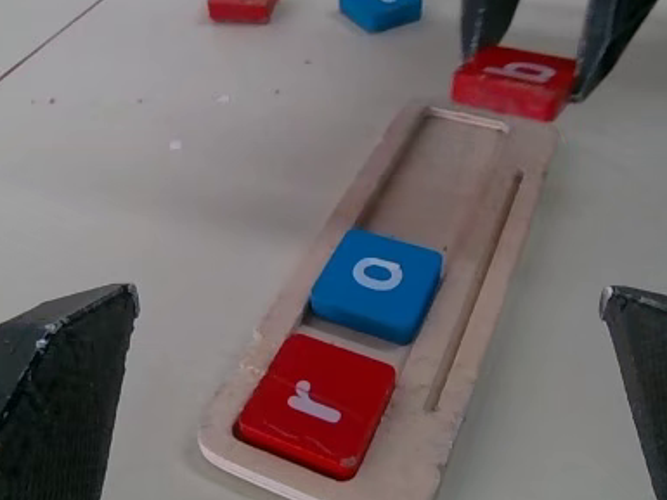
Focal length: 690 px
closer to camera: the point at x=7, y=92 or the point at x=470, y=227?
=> point at x=470, y=227
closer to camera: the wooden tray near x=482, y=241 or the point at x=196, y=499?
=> point at x=196, y=499
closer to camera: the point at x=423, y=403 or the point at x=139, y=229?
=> point at x=423, y=403
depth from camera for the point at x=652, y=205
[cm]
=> 23.8
